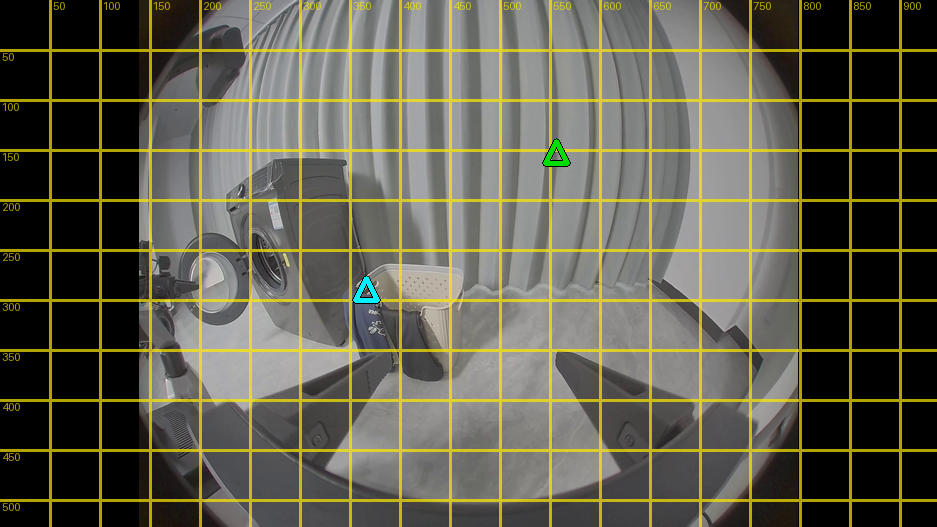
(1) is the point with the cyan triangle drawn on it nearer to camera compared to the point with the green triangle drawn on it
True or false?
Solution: True
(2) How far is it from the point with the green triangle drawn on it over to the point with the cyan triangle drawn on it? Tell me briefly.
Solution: Looks like 44.9 inches.
